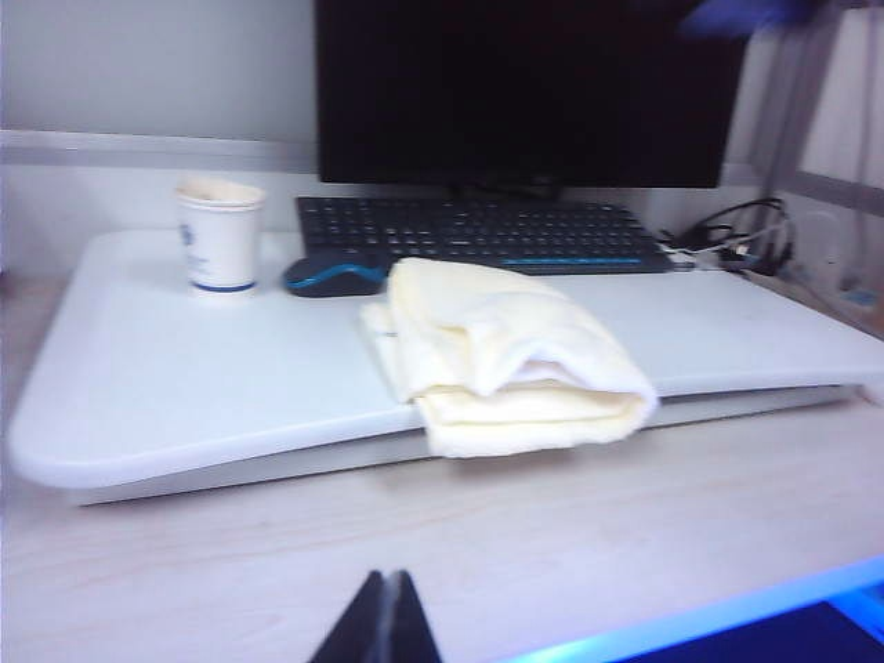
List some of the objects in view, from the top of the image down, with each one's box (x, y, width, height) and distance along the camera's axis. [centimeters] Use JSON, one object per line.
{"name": "black monitor", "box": [316, 0, 428, 188], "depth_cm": 70.9}
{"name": "white paper cup", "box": [175, 177, 92, 117], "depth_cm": 51.5}
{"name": "black cable", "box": [659, 196, 137, 80], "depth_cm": 96.2}
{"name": "black keyboard", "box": [297, 198, 376, 77], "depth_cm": 73.8}
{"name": "black computer mouse", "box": [282, 250, 108, 47], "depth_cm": 58.5}
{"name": "white cloth", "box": [362, 258, 295, 199], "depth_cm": 40.7}

